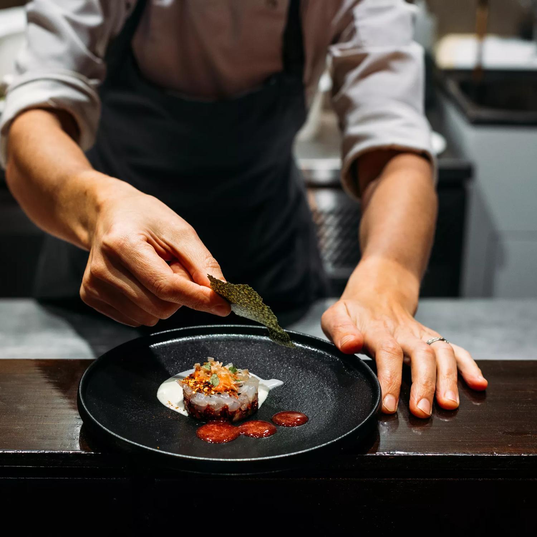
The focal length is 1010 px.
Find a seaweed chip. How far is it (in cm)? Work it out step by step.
Position in the image: (251, 308)
Endpoints: (207, 275), (294, 344)
Apparent size = √((294 − 207)² + (344 − 275)²) = 111 px
Physical size ≈ 9.8 cm
Distance = focal length × physical size / apparent size = 1010 × 9.8 / 111 = 89.2 cm
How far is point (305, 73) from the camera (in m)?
1.303
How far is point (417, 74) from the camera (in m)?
1.219
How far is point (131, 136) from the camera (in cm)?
134.0
